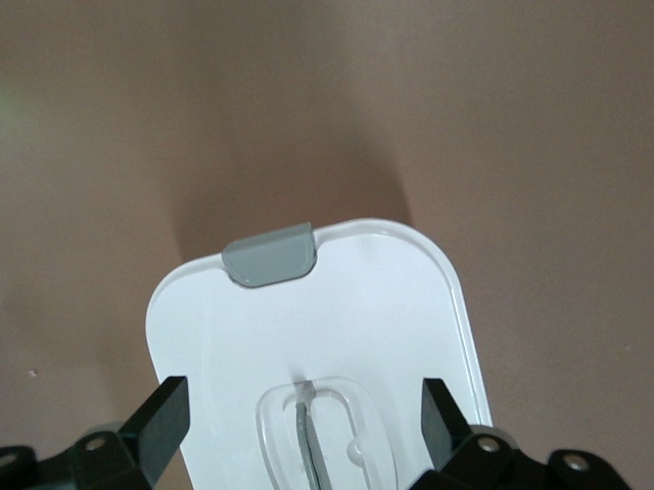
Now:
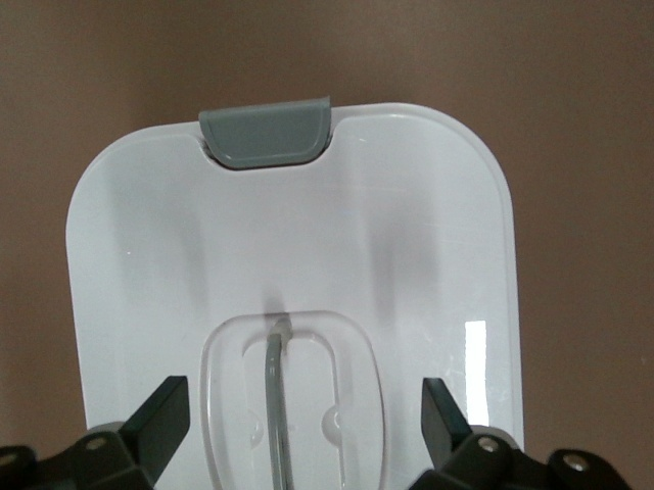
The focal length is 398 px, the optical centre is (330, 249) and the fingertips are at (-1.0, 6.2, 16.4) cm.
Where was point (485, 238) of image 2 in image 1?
[441, 313]
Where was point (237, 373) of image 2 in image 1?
[282, 424]
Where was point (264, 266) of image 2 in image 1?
[286, 351]
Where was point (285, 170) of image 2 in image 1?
[288, 284]
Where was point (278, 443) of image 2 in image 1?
[311, 468]
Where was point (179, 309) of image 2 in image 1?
[234, 386]
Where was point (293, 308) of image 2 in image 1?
[312, 377]
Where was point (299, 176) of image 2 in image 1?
[299, 286]
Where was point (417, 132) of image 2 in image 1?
[379, 243]
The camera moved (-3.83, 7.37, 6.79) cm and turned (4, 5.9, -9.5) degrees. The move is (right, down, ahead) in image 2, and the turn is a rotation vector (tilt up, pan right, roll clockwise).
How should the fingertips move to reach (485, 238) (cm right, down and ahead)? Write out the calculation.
In image 1: (441, 313)
Lens distortion: small
Corrected for the turn = (441, 313) rotated by (-4, -5.9, 9.5) degrees = (385, 354)
Shift in y = 354 - 238 = 116 px
Pixels from centre = 354 - 249 = 105 px
Depth = (focal length * move down - pixels from centre * move ahead) / shift = (398 * 7.37 - 105 * 6.79) / 116 = (2933.26 - 712.95) / 116 = 2220.31 / 116 = 19.1 cm
Right of the camera = (x - centre x) * depth / focal length = (485 - 330) * 19.1 / 398 = 7.4 cm
Down from the camera = (y - centre y) * depth / focal length = (238 - 249) * 19.1 / 398 = -0.5 cm
From the fingertips = (right, down, depth) - fingertips = (7.4, -0.5, 19.1) - (-1.0, 6.2, 16.4) = (8.4, -6.7, 2.7) cm
Would the fingertips close on that exact spot? no
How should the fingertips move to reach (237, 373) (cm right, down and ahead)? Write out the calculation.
In image 1: (282, 424)
Lens distortion: small
Corrected for the turn = (282, 424) rotated by (-4, -5.9, 9.5) degrees = (205, 448)
Shift in y = 448 - 373 = 75 px
Pixels from centre = 448 - 249 = 199 px
Depth = (focal length * move down - pixels from centre * move ahead) / shift = (398 * 7.37 - 199 * 6.79) / 75 = (2933.26 - 1351.21) / 75 = 1582.05 / 75 = 21.1 cm
Right of the camera = (x - centre x) * depth / focal length = (237 - 330) * 21.1 / 398 = -4.9 cm
Down from the camera = (y - centre y) * depth / focal length = (373 - 249) * 21.1 / 398 = 6.6 cm
From the fingertips = (right, down, depth) - fingertips = (-4.9, 6.6, 21.1) - (-1.0, 6.2, 16.4) = (-3.9, 0.4, 4.7) cm
Would the fingertips close on that exact spot? no
